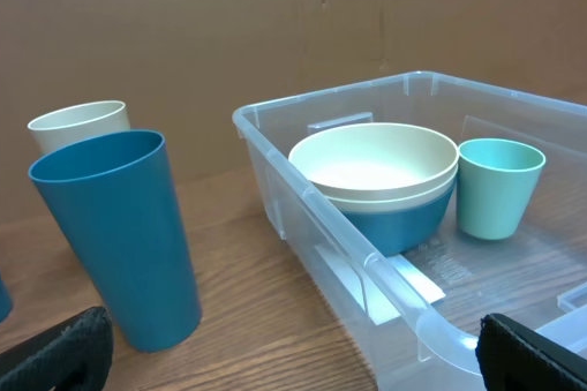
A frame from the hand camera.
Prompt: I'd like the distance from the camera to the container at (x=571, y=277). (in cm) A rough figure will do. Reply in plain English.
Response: 33 centimetres, roughly.

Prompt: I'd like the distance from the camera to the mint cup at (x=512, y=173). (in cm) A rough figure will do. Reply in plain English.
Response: 32 centimetres, roughly.

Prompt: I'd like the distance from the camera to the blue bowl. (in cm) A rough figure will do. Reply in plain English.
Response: 34 centimetres, roughly.

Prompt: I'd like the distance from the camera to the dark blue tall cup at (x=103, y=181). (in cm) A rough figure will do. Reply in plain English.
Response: 23 centimetres, roughly.

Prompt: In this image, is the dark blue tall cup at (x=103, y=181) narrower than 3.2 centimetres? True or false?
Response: false

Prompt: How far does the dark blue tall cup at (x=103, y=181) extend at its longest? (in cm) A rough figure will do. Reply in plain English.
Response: Estimated 18 centimetres.

